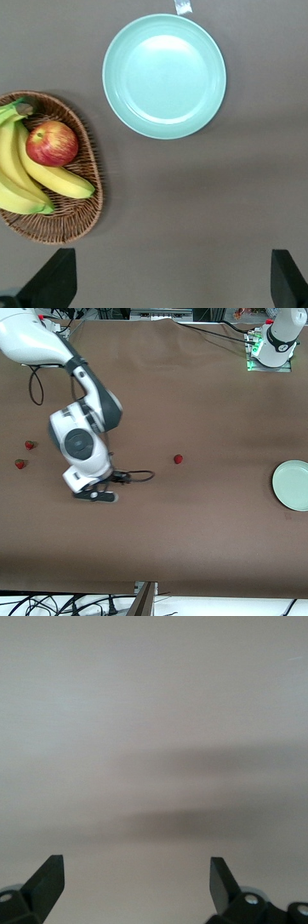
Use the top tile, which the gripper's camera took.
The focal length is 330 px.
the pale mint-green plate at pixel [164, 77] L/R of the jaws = left
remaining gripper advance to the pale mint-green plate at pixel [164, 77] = 39.0 cm
